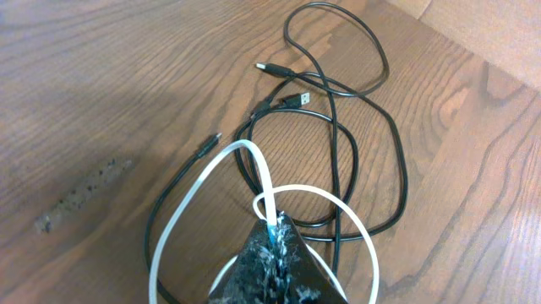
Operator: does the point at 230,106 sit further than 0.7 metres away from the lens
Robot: No
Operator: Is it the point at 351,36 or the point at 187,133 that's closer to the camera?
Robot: The point at 187,133
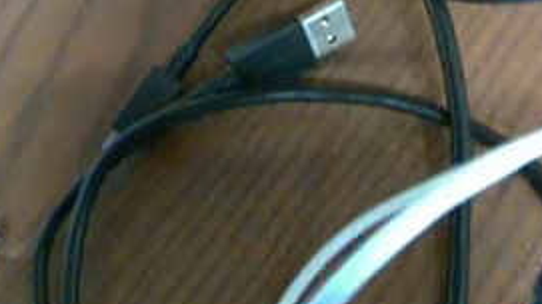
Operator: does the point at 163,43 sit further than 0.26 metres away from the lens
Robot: No
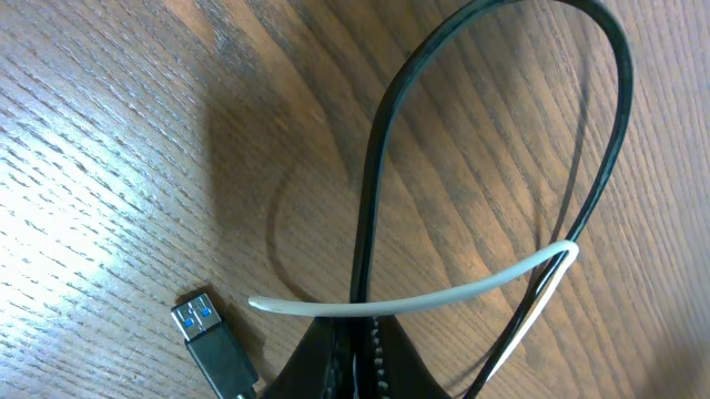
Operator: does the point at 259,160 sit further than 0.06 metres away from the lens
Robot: Yes
